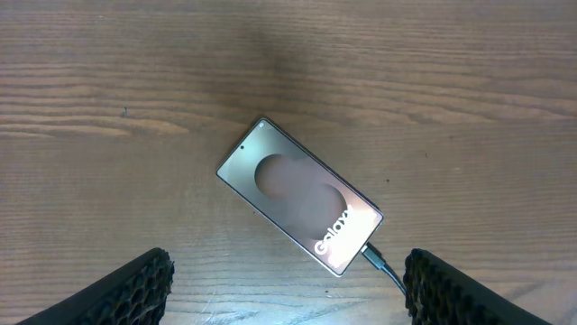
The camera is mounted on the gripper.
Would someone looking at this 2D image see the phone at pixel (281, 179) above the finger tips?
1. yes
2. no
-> 1. yes
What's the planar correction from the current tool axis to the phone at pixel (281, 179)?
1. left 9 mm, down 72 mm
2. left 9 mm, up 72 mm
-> 1. left 9 mm, down 72 mm
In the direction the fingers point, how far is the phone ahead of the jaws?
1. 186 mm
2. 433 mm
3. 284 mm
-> 1. 186 mm
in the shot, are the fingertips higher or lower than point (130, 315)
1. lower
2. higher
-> 2. higher
